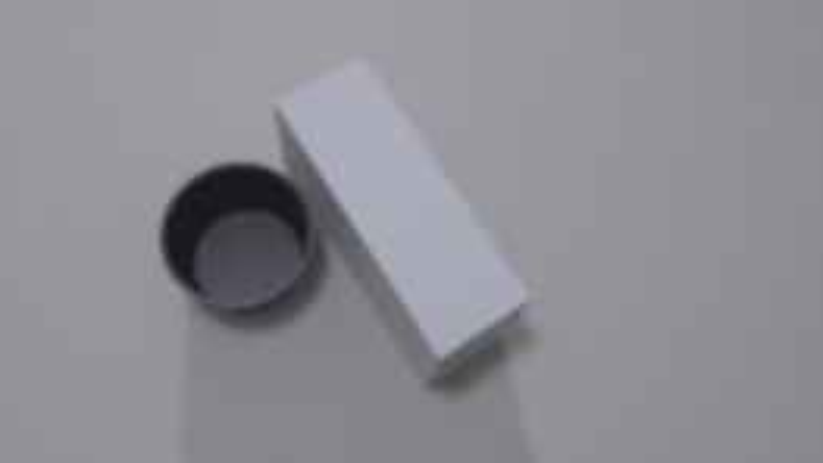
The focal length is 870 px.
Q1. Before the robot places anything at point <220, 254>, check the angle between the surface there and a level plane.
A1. 0 deg

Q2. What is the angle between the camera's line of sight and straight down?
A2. 18 deg

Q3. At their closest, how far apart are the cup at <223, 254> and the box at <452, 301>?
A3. 0.6 cm

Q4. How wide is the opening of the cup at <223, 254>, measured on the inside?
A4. 6.1 cm

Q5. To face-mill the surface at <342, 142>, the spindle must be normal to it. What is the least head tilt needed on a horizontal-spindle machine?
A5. 90 deg

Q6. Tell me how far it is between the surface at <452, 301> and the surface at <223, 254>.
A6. 13.0 cm

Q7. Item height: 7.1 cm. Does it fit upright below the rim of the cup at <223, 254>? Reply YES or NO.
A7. NO

